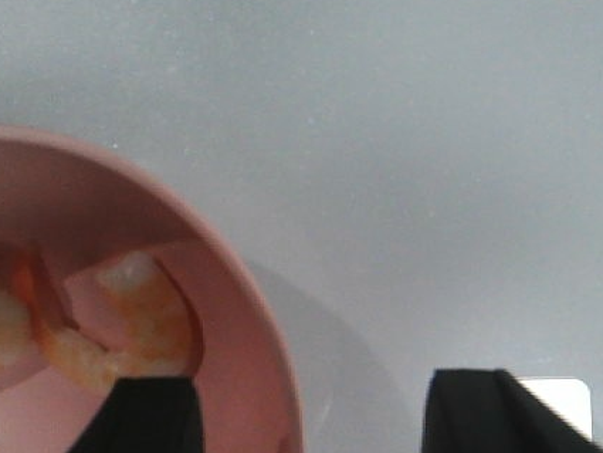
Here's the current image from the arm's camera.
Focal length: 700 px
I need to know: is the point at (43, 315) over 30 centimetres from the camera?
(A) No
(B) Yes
(A) No

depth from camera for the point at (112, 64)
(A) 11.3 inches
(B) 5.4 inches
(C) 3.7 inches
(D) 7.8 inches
(D) 7.8 inches

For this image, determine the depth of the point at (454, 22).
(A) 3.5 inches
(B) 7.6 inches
(B) 7.6 inches

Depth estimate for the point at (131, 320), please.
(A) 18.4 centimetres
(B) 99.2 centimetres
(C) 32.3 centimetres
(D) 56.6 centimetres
(A) 18.4 centimetres

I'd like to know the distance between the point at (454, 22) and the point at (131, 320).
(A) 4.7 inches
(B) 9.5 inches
(A) 4.7 inches

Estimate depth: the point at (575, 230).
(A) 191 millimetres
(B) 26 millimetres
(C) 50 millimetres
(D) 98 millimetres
(A) 191 millimetres

